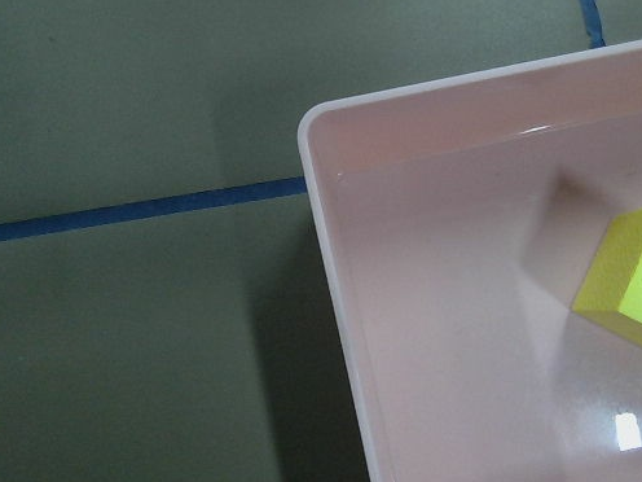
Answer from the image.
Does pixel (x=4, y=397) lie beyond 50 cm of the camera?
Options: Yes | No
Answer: No
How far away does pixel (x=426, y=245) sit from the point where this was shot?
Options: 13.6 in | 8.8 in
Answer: 13.6 in
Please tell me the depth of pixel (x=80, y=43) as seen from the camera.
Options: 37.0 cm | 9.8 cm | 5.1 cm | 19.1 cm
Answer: 37.0 cm
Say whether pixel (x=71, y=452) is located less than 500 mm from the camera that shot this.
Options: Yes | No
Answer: Yes
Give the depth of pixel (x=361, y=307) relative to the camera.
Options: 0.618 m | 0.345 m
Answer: 0.345 m
